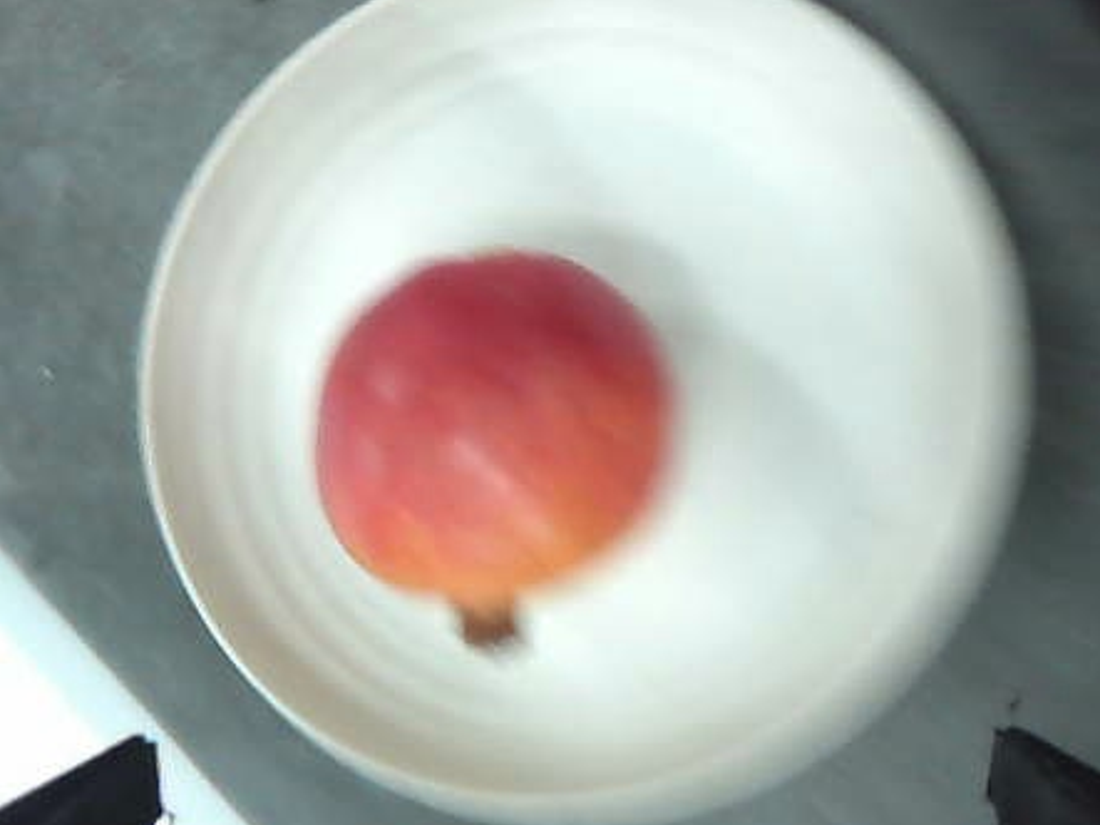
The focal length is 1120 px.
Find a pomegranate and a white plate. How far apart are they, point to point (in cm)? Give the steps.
Pomegranate: pixel (495, 398), depth ≈ 21.3 cm
White plate: pixel (649, 118), depth ≈ 25.7 cm
Offset across the image ≈ 7.5 cm
Depth offset = 25.7 − 21.3 = 4.4 cm
Total distance = √(offset across the image² + depth offset²) = √(7.5² + 4.4²) = 8.7 cm
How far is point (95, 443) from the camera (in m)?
0.294
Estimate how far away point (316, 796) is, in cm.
29.6
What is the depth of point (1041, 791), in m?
0.109
